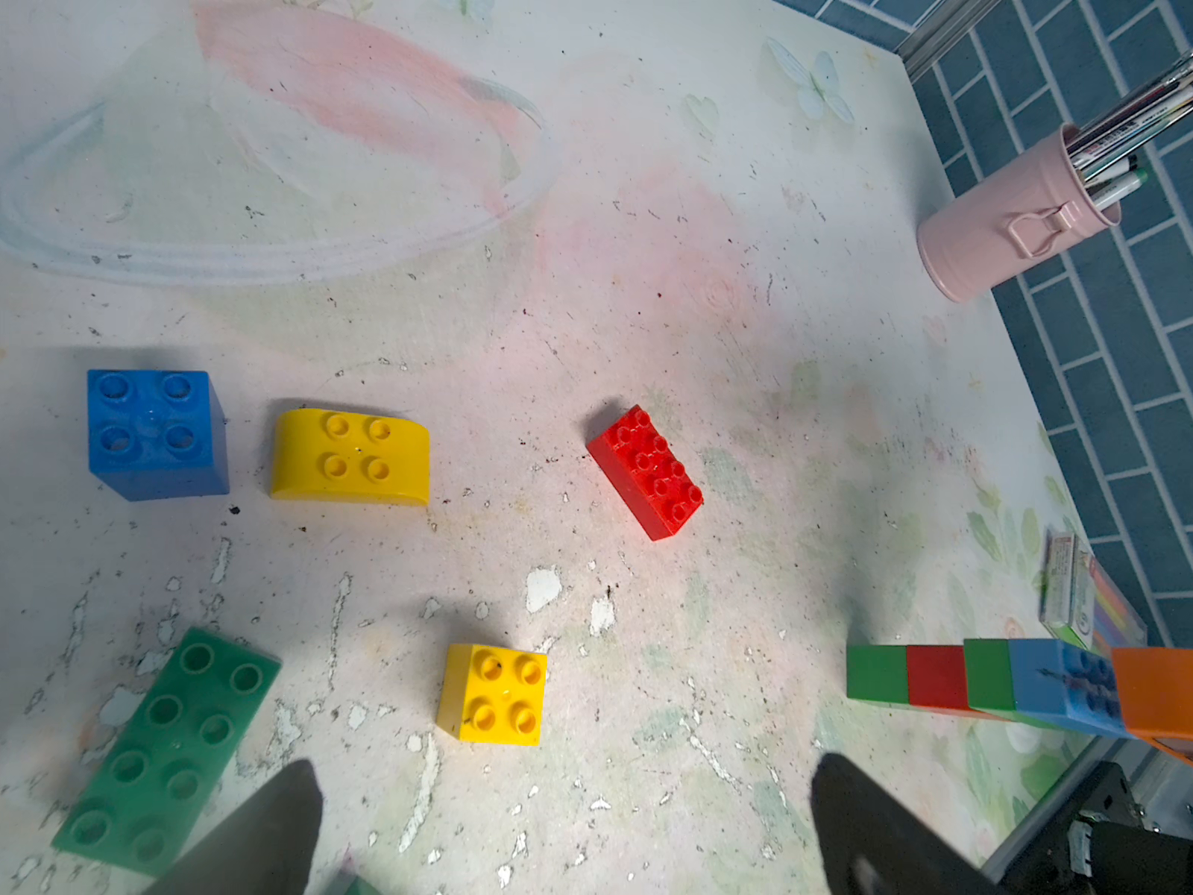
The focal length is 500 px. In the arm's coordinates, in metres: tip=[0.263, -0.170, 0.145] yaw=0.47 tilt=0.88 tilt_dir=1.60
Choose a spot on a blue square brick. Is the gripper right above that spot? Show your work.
Blue square brick: pixel (156, 418)
Where the gripper would land: (419, 699)
Offset right in the image ≈ -0.098 m
Offset up in the image ≈ 0.087 m
Image right, in the arm's axes = (cos(yaw), sin(yaw)) = (cos(0.47), sin(0.47)) = (0.892, 0.453)
Image up, in the arm's axes = (-sin(yaw), cos(yaw)) = (-0.453, 0.892)
Move = offset right × image right + offset up × image up = -0.098 × (0.892, 0.453) + 0.087 × (-0.453, 0.892) = (-0.127, 0.033) m
Target = tip + move = (0.263, -0.170) + (-0.127, 0.033) = (0.136, -0.137) m
Length of the move = √((-0.127)² + 0.033²) = 0.131 m
Lined up (within 0.02 m)? 0.131 ≥ 0.02, so no
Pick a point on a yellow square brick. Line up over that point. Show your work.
Yellow square brick: pixel (494, 682)
Where the gripper would land: (419, 699)
Offset right in the image ≈ 0.018 m
Offset up in the image ≈ 0.007 m
Image right, in the arm's axes = (cos(yaw), sin(yaw)) = (cos(0.47), sin(0.47)) = (0.892, 0.453)
Image up, in the arm's axes = (-sin(yaw), cos(yaw)) = (-0.453, 0.892)
Move = offset right × image right + offset up × image up = 0.018 × (0.892, 0.453) + 0.007 × (-0.453, 0.892) = (0.013, 0.014) m
Target = tip + move = (0.263, -0.170) + (0.013, 0.014) = (0.276, -0.156) m
Length of the move = √(0.013² + 0.014²) = 0.019 m
Lined up already (within 0.02 m)? 0.019 < 0.02, so yes
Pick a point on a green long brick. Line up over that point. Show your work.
Green long brick: pixel (131, 818)
Where the gripper would land: (419, 699)
Offset right in the image ≈ -0.087 m
Offset up in the image ≈ -0.026 m
Image right, in the arm's axes = (cos(yaw), sin(yaw)) = (cos(0.47), sin(0.47)) = (0.892, 0.453)
Image up, in the arm's axes = (-sin(yaw), cos(yaw)) = (-0.453, 0.892)
Move = offset right × image right + offset up × image up = -0.087 × (0.892, 0.453) + (-0.026) × (-0.453, 0.892) = (-0.066, -0.063) m
Target = tip + move = (0.263, -0.170) + (-0.066, -0.063) = (0.197, -0.233) m
Length of the move = √((-0.066)² + (-0.063)²) = 0.091 m
Lined up already (within 0.02 m)? 0.091 ≥ 0.02, so no
